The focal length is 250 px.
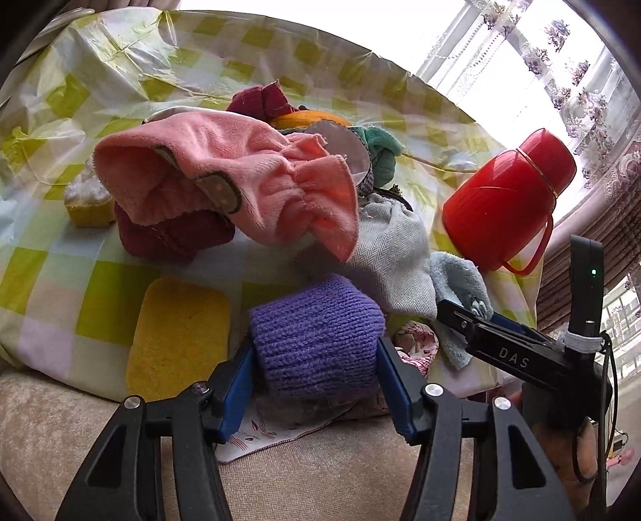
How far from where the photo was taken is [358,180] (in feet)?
0.552

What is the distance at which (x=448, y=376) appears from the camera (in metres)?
0.186

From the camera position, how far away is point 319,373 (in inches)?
3.93

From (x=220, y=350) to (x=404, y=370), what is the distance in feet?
0.271

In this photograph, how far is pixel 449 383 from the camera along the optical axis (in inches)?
7.18

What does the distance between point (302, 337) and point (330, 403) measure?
0.176 ft

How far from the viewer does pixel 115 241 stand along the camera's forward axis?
0.136 metres

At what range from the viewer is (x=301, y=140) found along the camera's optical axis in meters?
0.133

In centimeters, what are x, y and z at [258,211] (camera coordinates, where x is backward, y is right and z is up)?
(-10.6, -2.6, 2.9)

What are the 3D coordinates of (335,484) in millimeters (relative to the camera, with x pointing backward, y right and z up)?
(-82, 9, -94)

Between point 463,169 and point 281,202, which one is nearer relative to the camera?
point 281,202

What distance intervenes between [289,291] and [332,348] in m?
0.078

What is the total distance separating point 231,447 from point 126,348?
0.275 ft

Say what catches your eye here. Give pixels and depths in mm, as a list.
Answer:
- dark red knit (172,237): 118 mm

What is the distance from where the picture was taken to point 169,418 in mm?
62

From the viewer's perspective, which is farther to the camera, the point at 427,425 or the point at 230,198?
the point at 230,198

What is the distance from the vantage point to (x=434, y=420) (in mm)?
61

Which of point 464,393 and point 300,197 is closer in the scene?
point 300,197
